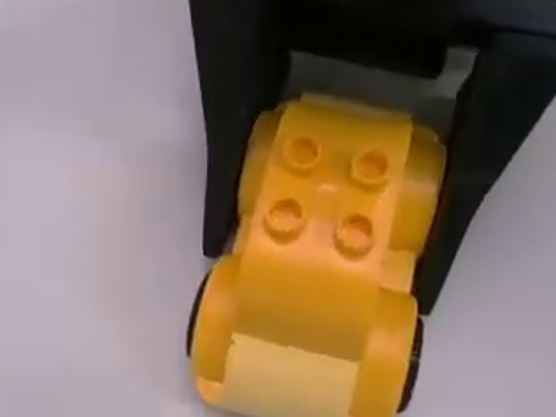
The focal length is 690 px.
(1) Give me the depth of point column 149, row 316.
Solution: Approximately 211 mm.
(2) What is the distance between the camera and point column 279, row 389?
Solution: Approximately 175 mm.
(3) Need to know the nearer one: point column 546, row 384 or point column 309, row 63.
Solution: Point column 546, row 384.
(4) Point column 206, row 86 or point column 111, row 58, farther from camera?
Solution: Point column 111, row 58.
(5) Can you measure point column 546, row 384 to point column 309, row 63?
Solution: Approximately 131 mm.
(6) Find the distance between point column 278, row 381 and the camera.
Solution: Approximately 174 mm.
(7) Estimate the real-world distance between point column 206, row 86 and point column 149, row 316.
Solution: Approximately 74 mm.
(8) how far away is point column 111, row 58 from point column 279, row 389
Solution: Approximately 143 mm.
